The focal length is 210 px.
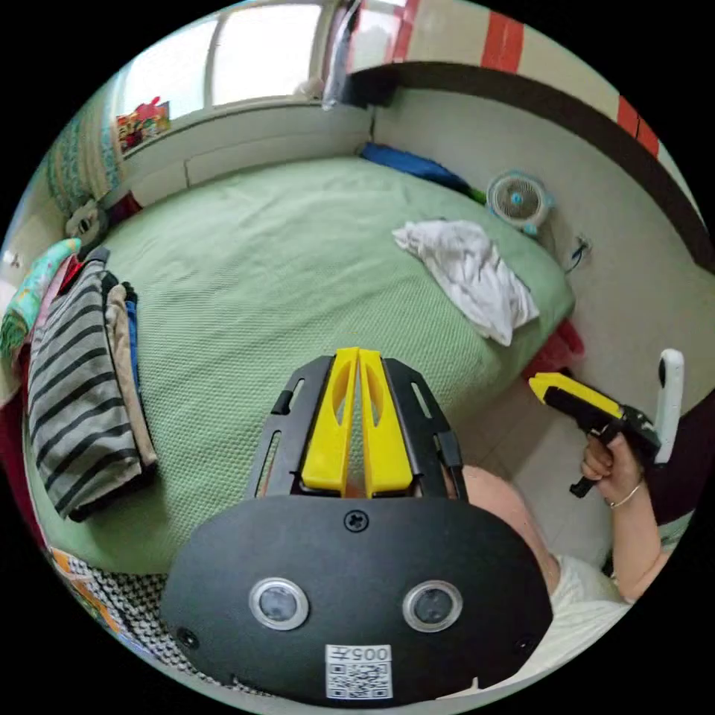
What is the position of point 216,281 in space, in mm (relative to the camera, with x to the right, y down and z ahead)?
(-310, -179, 370)

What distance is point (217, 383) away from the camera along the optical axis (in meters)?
0.283

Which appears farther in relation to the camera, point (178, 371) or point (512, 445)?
point (512, 445)

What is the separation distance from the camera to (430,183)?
865 mm

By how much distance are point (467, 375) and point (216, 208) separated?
3.333 ft

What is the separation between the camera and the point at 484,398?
0.348 meters

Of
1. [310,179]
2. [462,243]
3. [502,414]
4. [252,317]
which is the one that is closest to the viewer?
[252,317]

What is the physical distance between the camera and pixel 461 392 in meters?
0.320

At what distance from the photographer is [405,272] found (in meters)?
0.415

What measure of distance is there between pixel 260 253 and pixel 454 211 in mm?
751

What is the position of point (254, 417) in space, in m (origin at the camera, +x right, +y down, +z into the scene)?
(-0.146, 0.074, 0.264)

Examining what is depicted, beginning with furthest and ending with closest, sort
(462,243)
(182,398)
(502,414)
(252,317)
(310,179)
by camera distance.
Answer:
(502,414) → (310,179) → (462,243) → (252,317) → (182,398)

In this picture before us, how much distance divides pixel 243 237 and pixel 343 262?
0.984 ft

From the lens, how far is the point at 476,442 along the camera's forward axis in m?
0.837

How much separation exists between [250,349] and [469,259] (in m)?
0.493

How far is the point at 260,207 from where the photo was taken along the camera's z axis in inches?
21.86

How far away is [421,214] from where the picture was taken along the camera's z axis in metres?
0.591

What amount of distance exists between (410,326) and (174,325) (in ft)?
1.489

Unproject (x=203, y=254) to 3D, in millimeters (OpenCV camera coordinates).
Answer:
(-404, -284, 409)

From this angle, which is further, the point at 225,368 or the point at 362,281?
the point at 362,281

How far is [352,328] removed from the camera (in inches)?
13.66

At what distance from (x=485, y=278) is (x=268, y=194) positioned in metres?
0.851
